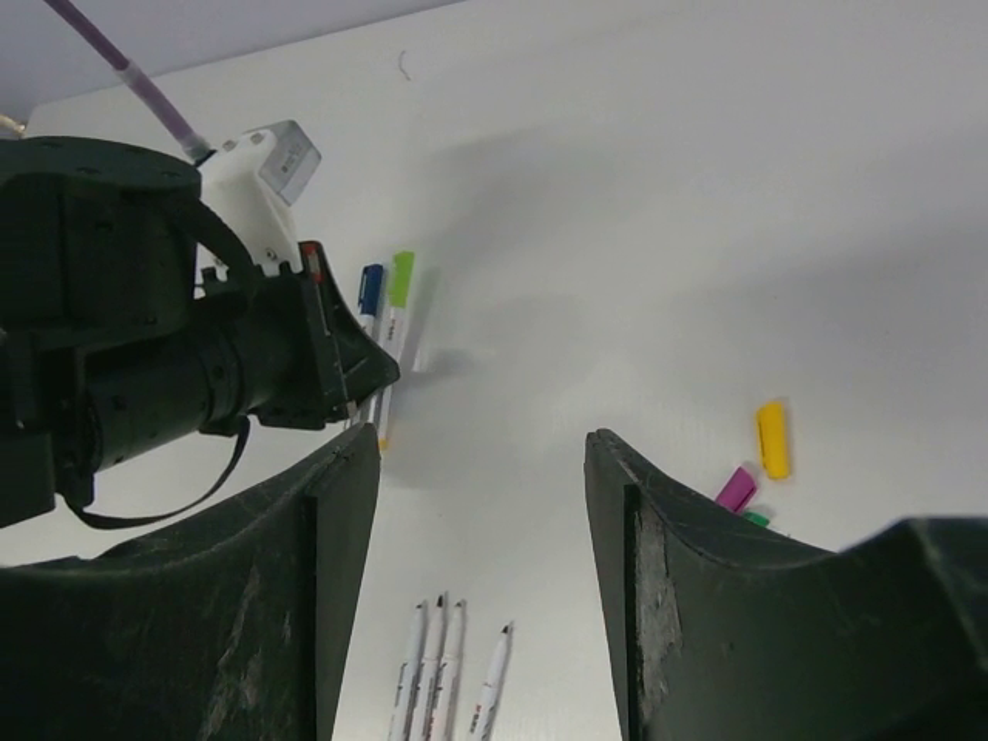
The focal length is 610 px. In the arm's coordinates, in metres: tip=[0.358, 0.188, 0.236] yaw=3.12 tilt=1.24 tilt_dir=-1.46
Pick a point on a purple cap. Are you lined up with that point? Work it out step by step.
Purple cap: at (738, 490)
Where the gripper would land if lowered vertically: (632, 517)
Offset right in the picture ≈ 0.060 m
Offset up in the picture ≈ 0.012 m
Picture right, in the arm's axes = (cos(yaw), sin(yaw)) = (cos(3.12), sin(3.12)) = (-1.000, 0.022)
Picture up, in the arm's axes = (-sin(yaw), cos(yaw)) = (-0.022, -1.000)
Move = offset right × picture right + offset up × picture up = 0.060 × (-1.000, 0.022) + 0.012 × (-0.022, -1.000) = (-0.060, -0.011) m
New position = tip + move = (0.358, 0.188) + (-0.060, -0.011) = (0.298, 0.177) m
Length of the move = √((-0.060)² + (-0.011)²) = 0.061 m
Lined up (within 0.02 m)? 0.061 ≥ 0.02, so no
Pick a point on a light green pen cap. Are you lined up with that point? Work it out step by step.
Light green pen cap: at (403, 263)
Where the gripper would land if lowered vertically: (632, 517)
Offset right in the picture ≈ -0.156 m
Offset up in the picture ≈ 0.188 m
Picture right, in the arm's axes = (cos(yaw), sin(yaw)) = (cos(3.12), sin(3.12)) = (-1.000, 0.022)
Picture up, in the arm's axes = (-sin(yaw), cos(yaw)) = (-0.022, -1.000)
Move = offset right × picture right + offset up × picture up = -0.156 × (-1.000, 0.022) + 0.188 × (-0.022, -1.000) = (0.152, -0.191) m
New position = tip + move = (0.358, 0.188) + (0.152, -0.191) = (0.510, -0.003) m
Length of the move = √(0.152² + (-0.191)²) = 0.244 m
Lined up (within 0.02 m)? 0.244 ≥ 0.02, so no
